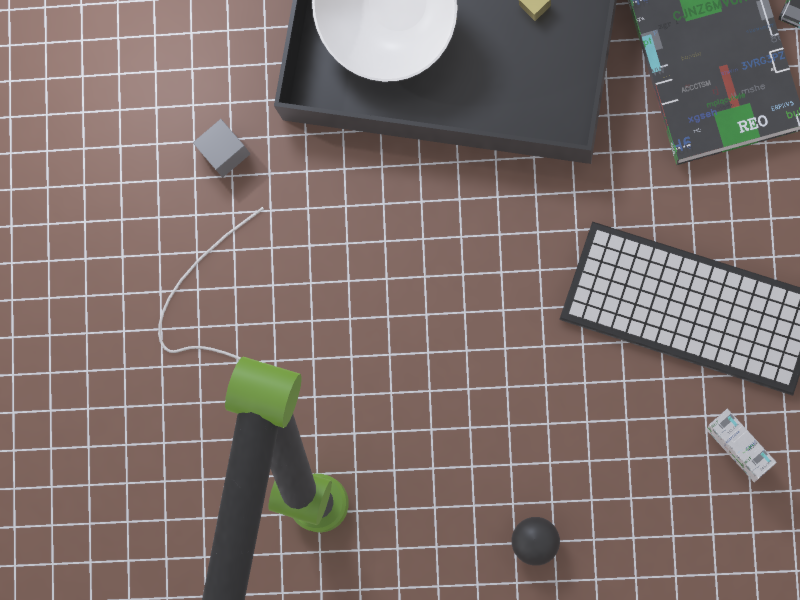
Tell me how far into the scene the keyboard at (687, 307) sits, measured from the camera. Give it in m.
Answer:
Looks like 2.49m.
What's the z-distance of the ball at (535, 541) from the camera in m?
Answer:
I'd say 2.42m.
For this image, determine the depth of the block at (221, 148). Give it in m.
Answer:
Maybe 2.54m.
Give the depth of the spot at (786, 290) relative to the camera. Give it in m.
Answer:
I'd estimate 2.48m.
So how far away from us is the spot at (383, 56) in this picture in m?
Answer:
Close to 2.56m.
